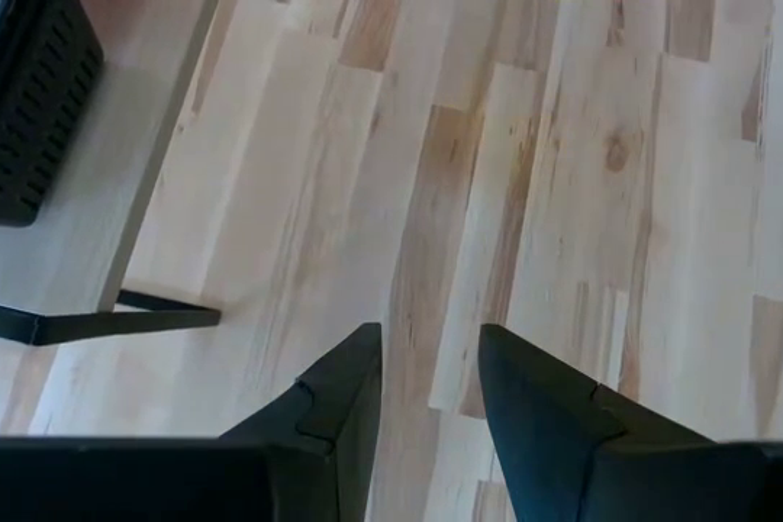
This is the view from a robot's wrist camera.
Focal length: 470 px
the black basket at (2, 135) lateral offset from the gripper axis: Left: 0.148 meters.
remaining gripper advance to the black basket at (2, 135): 0.070 meters.
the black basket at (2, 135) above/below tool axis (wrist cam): Up: 0.043 meters.
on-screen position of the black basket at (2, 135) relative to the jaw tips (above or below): Above.
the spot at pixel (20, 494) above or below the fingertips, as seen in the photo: Below.
